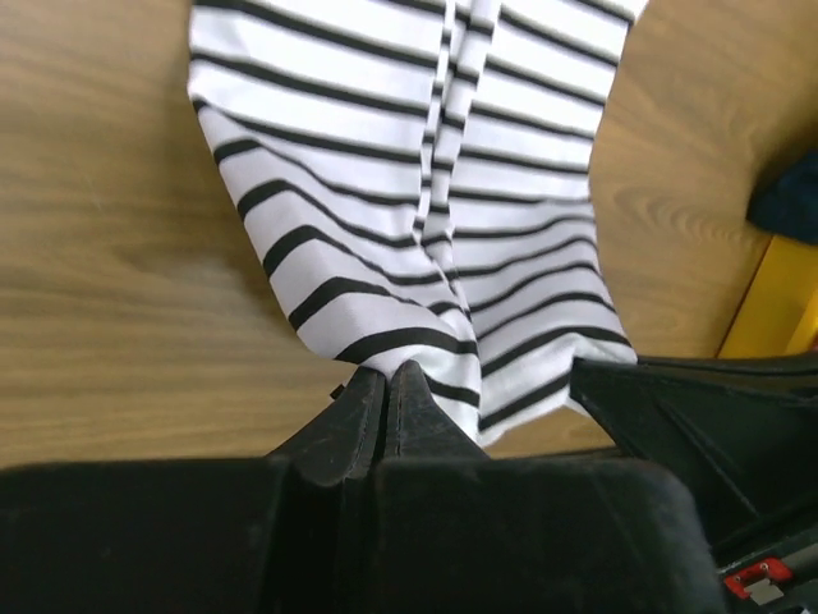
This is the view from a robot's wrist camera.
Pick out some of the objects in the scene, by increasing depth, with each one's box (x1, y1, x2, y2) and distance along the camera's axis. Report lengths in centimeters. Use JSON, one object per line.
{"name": "red plastic part", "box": [723, 558, 794, 599], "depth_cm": 15.7}
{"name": "dark blue cloth", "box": [748, 150, 818, 246], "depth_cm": 36.0}
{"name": "yellow plastic bin", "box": [720, 237, 818, 358], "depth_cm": 41.0}

